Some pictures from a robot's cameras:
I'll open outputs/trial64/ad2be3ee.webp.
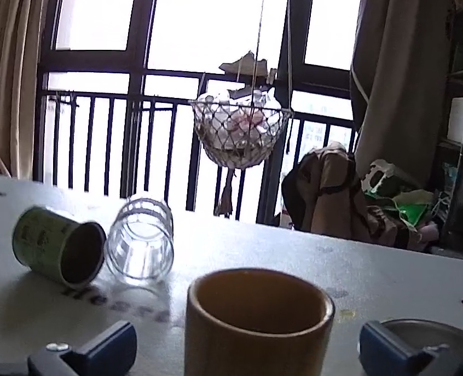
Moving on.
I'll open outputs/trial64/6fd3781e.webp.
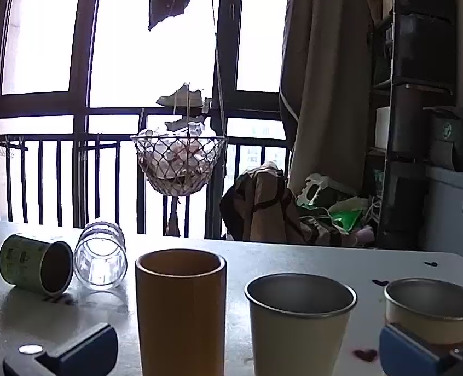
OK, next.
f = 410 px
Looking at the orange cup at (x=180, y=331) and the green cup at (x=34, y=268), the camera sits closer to the orange cup.
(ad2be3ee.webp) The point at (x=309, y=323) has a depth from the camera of 0.6 feet.
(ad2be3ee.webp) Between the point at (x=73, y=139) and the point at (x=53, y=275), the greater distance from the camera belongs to the point at (x=73, y=139).
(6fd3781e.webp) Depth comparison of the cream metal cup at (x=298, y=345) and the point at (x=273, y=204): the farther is the point at (x=273, y=204).
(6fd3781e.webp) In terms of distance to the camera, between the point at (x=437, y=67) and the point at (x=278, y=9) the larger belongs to the point at (x=278, y=9).
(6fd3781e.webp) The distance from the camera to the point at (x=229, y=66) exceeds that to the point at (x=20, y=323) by 5.8 feet.
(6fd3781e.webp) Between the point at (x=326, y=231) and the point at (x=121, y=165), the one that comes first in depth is the point at (x=326, y=231).
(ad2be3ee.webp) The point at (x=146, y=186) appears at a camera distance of 7.5 feet.
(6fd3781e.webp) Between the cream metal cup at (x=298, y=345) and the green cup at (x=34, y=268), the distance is 1.1 feet.
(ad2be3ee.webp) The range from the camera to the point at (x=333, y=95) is 6.4 feet.
